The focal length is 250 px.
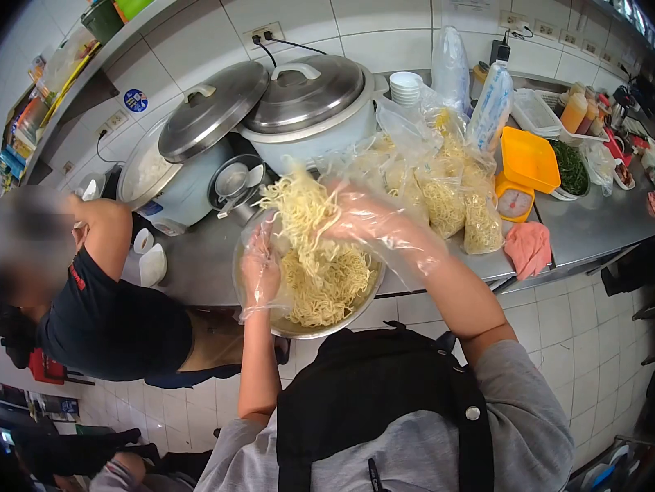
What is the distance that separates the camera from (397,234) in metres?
0.257

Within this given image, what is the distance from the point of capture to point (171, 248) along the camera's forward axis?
2.816ft

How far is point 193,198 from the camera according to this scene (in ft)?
2.209

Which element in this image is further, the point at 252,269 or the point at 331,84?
the point at 331,84

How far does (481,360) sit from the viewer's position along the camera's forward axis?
250mm

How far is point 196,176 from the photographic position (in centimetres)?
64.5

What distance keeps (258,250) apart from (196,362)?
0.511 meters

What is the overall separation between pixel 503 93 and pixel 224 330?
1.053m

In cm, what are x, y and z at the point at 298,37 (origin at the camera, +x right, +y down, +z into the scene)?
(-10.6, -71.3, 64.0)

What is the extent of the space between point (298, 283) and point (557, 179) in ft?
2.121

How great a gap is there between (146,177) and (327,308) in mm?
714

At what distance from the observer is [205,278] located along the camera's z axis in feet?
3.120

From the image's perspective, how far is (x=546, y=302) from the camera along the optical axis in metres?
1.172

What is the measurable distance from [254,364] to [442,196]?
0.520 meters

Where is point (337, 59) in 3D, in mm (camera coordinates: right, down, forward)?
(23, -490, 530)

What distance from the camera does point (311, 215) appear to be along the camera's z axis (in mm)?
287

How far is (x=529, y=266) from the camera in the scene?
1.612 feet

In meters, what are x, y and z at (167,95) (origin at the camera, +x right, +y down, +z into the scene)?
(-0.634, -0.585, 0.708)

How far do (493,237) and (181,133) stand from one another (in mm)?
837

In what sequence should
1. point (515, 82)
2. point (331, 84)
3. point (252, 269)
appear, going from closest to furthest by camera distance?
point (252, 269) → point (331, 84) → point (515, 82)

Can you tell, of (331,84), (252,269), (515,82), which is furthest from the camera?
(515,82)

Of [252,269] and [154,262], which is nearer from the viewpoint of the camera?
[252,269]

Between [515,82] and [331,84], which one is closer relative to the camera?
[331,84]
